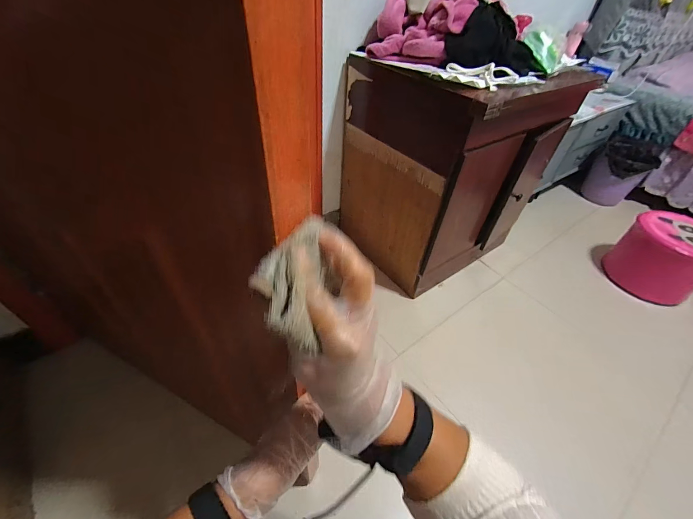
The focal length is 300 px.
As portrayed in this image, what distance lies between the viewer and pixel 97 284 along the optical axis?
2.741 ft

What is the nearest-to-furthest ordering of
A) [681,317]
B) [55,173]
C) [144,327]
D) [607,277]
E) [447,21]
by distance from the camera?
[55,173], [447,21], [144,327], [681,317], [607,277]

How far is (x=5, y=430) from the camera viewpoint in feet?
2.00

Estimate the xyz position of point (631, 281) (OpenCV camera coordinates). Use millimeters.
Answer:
(1225, 94, 1307)

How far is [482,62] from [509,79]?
8.1 centimetres

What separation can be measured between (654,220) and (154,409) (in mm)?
1861

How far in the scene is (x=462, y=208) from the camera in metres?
0.96

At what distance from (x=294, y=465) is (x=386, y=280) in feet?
3.06

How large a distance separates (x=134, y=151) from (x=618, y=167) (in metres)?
2.10

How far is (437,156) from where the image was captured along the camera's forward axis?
1.01 meters

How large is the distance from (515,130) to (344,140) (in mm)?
550

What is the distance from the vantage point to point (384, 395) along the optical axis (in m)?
0.25

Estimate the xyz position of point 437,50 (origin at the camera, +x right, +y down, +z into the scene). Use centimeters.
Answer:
(24.1, -55.6, 80.9)

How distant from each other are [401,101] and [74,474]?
1329 mm

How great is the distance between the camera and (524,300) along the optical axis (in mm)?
1285

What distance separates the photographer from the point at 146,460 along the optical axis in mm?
772

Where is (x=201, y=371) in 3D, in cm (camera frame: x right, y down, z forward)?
(-42.0, 32.4, 88.1)

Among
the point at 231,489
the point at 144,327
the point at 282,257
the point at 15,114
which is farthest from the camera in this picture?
the point at 144,327

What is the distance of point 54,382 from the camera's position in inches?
30.73

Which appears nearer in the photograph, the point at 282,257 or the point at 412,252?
the point at 282,257

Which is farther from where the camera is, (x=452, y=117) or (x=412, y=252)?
(x=412, y=252)

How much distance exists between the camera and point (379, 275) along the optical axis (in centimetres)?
125.3

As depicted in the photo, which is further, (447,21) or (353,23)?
(353,23)
